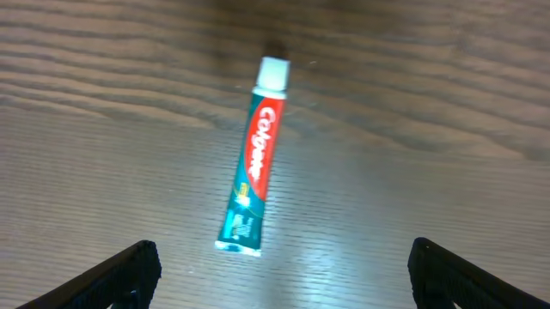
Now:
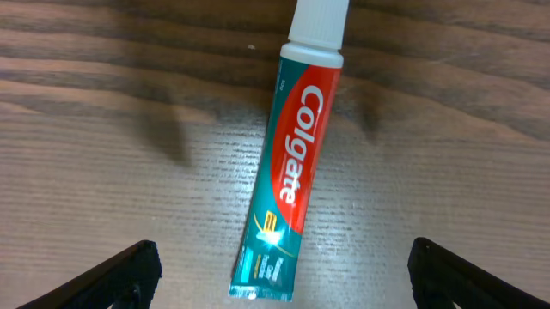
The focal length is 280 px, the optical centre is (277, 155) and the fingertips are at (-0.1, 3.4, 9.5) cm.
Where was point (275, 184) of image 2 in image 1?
[247, 165]
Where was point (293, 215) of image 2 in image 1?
[258, 186]
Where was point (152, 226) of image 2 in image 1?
[169, 196]
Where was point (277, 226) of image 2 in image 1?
[247, 193]
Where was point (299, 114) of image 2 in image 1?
[259, 123]
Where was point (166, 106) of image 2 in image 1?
[186, 117]
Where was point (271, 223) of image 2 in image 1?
[244, 190]
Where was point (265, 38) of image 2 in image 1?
[247, 82]
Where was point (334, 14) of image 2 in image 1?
[279, 72]
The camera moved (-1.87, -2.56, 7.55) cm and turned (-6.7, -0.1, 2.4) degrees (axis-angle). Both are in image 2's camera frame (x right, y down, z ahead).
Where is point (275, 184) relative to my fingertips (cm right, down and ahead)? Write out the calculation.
Same point in image 1: (247, 165)
Lens distortion: small
Without the rotation = (247, 165) rotated by (6.7, 0.1, -2.4) degrees = (247, 133)
Parallax in y = 133 - 184 = -51 px
Pixels from centre = 133 - 155 = -22 px
Depth = (focal length × move down - pixels from centre × move ahead) / parallax = (280 × (-2.56) - (-22) × 7.55) / (-51) = (-716.8 - (-166.1)) / (-51) = -550.7 / (-51) = 10.8 cm
Right of the camera = (x - centre x) × depth / focal length = (275 - 277) × 10.8 / 280 = -0.1 cm
Down from the camera = (y - centre y) × depth / focal length = (184 - 155) × 10.8 / 280 = 1.1 cm
From the fingertips = (right, down, depth) - fingertips = (-0.1, 1.1, 10.8) - (-0.1, 3.4, 9.5) = (0.0, -2.3, 1.3) cm
Would closing now pinch that exact spot? no
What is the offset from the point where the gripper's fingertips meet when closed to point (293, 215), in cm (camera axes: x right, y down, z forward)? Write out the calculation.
Same point in image 1: (258, 186)
Lens distortion: small
Without the rotation = (258, 186) rotated by (6.7, 0.1, -2.4) degrees = (259, 154)
Parallax in y = 154 - 215 = -61 px
Pixels from centre = 154 - 155 = -1 px
Depth = (focal length × move down - pixels from centre × move ahead) / parallax = (280 × (-2.56) - (-1) × 7.55) / (-61) = (-716.8 - (-7.55)) / (-61) = -709.25 / (-61) = 11.6 cm
Right of the camera = (x - centre x) × depth / focal length = (293 - 277) × 11.6 / 280 = 0.7 cm
Down from the camera = (y - centre y) × depth / focal length = (215 - 155) × 11.6 / 280 = 2.5 cm
From the fingertips = (right, down, depth) - fingertips = (0.7, 2.5, 11.6) - (-0.1, 3.4, 9.5) = (0.8, -0.9, 2.1) cm
Would closing now pinch that exact spot? no
